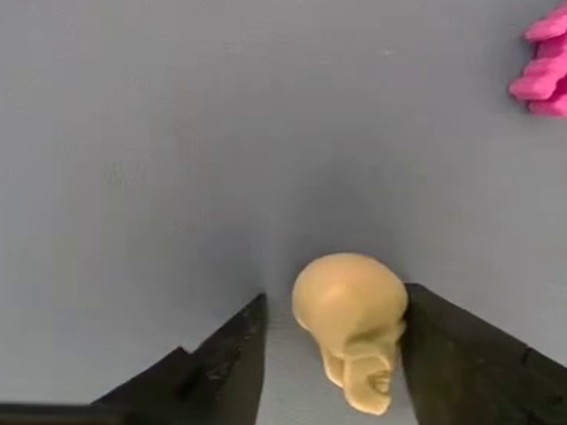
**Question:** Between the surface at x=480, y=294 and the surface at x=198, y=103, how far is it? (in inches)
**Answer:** 3.0 inches

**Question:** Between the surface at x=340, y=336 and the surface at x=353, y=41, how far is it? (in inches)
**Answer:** 2.3 inches

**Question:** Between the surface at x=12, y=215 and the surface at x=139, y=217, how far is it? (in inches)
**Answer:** 1.0 inches

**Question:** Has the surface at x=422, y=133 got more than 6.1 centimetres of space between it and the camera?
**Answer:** yes

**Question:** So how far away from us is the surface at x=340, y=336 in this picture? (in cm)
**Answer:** 9.3 centimetres

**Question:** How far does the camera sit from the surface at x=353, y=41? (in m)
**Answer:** 0.099 metres

